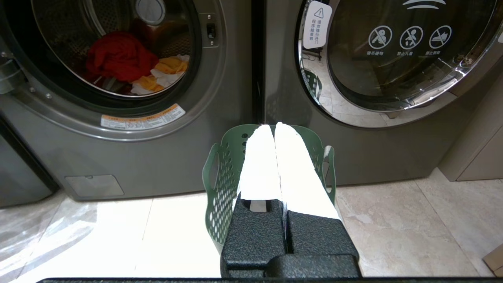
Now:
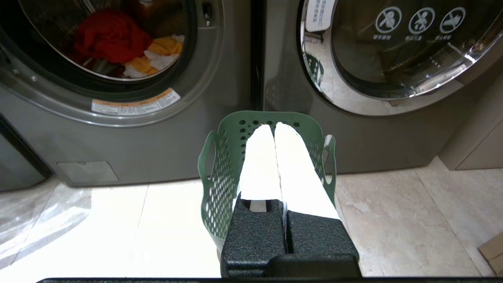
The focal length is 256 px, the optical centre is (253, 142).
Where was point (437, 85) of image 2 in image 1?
[431, 97]
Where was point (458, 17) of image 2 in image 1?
[445, 34]
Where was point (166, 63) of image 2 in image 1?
[172, 80]
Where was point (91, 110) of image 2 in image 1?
[100, 125]
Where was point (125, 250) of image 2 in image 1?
[129, 263]
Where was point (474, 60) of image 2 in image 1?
[464, 74]
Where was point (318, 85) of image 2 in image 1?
[317, 99]
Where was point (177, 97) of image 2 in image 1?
[182, 112]
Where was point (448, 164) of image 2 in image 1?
[448, 175]
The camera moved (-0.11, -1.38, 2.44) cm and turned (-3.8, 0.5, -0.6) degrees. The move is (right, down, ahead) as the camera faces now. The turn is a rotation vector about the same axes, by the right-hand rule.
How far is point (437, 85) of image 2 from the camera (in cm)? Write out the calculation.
Same point in image 1: (431, 97)
Lens distortion: small
Without the rotation = (431, 97) rotated by (3.8, -0.5, 0.6) degrees = (431, 81)
Parallax in x = 431 − 437 = -6 px, too small to triangulate
Depth by eye ≈ 66.5 cm
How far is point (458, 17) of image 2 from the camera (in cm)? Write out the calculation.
Same point in image 1: (445, 34)
Lens distortion: small
Without the rotation = (445, 34) rotated by (3.8, -0.5, 0.6) degrees = (449, 16)
Parallax in x = 449 − 458 = -9 px, too small to triangulate
Depth by eye ≈ 56.0 cm
